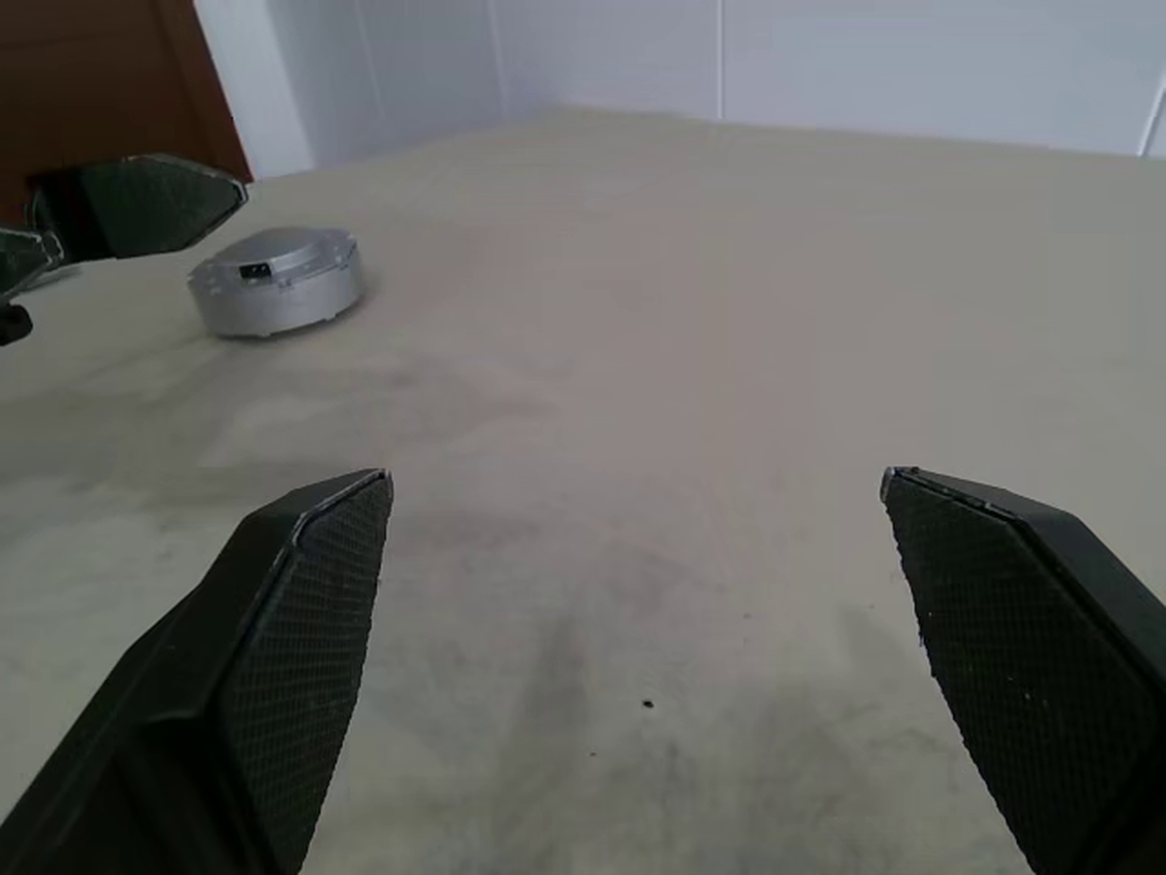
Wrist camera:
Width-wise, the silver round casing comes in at 90 millimetres.
